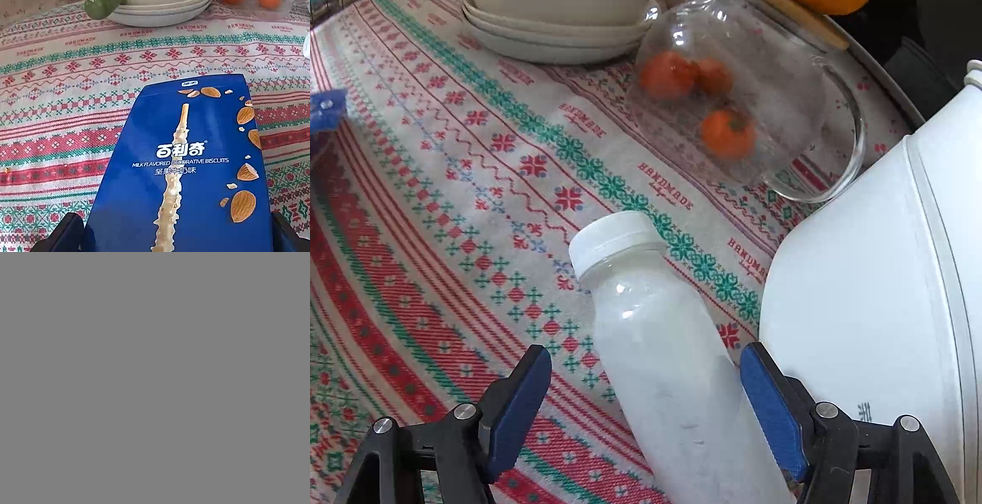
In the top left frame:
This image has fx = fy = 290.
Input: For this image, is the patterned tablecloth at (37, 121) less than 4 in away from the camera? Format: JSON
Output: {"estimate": false}
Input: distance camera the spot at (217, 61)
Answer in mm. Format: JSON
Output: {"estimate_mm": 256}
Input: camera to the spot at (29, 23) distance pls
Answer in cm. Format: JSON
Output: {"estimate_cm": 31.0}
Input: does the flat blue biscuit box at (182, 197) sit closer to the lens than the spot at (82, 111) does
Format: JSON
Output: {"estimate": true}
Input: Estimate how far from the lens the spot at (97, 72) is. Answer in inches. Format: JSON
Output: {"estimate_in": 9.7}
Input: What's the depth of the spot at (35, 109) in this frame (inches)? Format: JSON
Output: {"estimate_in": 8.7}
